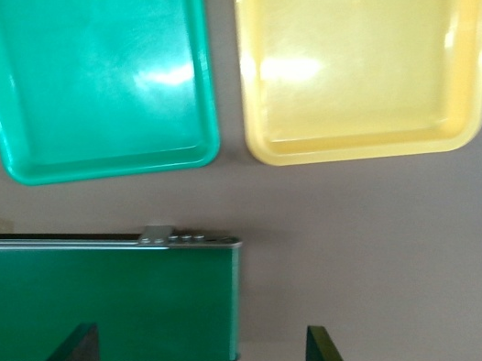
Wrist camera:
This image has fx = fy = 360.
How far should the end effector advance along its axis to be level with the green tray at [94, 75] (mm)? No need to be exact. Just the number. 263
to point at the green tray at [94, 75] how must the gripper move in left right and up down
In mm, please. No need to be exact. Just the number. Count right and down as positive. (-140, -180)
